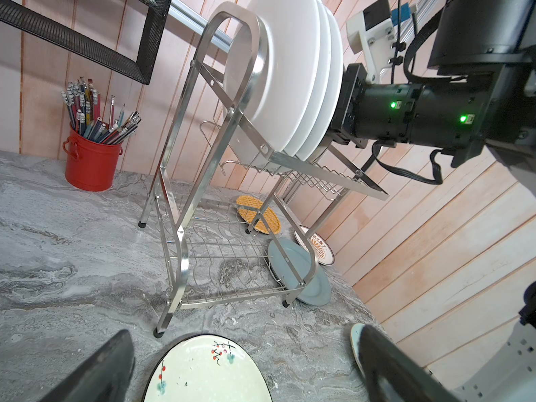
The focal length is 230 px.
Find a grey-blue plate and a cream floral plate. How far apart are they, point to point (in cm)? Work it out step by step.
Grey-blue plate: pixel (316, 294), depth ≈ 64.0 cm
Cream floral plate: pixel (205, 373), depth ≈ 35.4 cm
Gap across the image ≈ 26.2 cm
Depth gap = 64.0 - 35.4 = 28.6 cm
Straight-line distance = sqrt(gap across the image^2 + depth gap^2) = sqrt(26.2^2 + 28.6^2) = 38.8 cm
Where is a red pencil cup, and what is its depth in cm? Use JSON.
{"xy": [92, 158], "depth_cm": 46.0}
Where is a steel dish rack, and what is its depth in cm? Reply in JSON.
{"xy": [214, 249], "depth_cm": 57.5}
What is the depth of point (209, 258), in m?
0.546
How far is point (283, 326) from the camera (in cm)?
51.5
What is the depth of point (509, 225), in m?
0.592
